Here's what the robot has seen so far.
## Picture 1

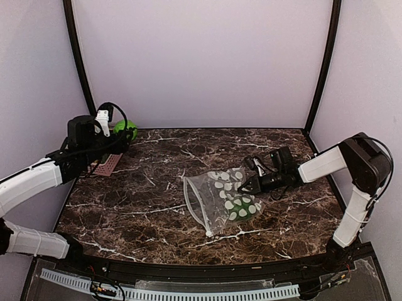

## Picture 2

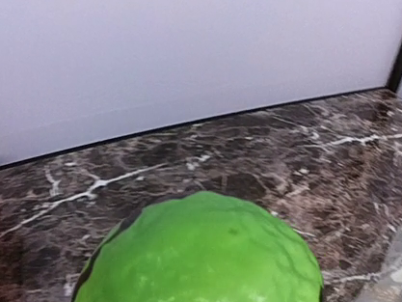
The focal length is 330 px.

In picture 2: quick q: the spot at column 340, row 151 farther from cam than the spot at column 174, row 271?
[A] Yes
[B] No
[A]
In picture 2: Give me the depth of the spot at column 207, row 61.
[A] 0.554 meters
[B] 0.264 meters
[A]
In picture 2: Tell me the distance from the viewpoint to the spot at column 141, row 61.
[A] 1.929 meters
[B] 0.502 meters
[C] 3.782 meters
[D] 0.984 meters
[B]
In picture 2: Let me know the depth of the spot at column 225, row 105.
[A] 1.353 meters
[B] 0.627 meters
[B]
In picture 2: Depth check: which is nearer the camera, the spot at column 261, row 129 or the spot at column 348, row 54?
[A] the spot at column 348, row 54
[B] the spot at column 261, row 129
[B]
